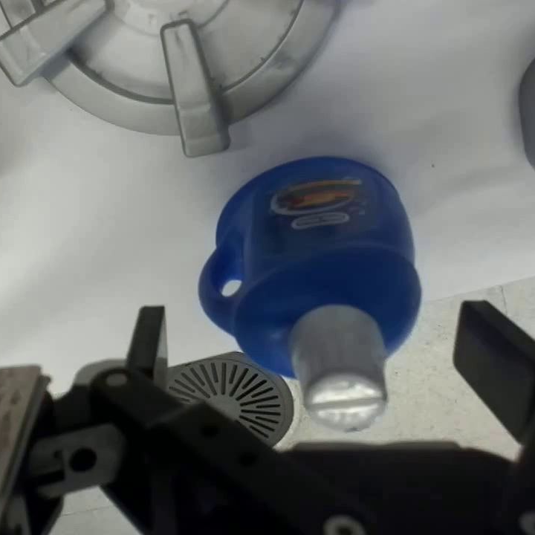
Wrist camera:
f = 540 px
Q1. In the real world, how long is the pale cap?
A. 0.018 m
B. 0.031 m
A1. B

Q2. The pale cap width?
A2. 0.022 m

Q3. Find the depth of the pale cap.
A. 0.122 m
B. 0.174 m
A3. A

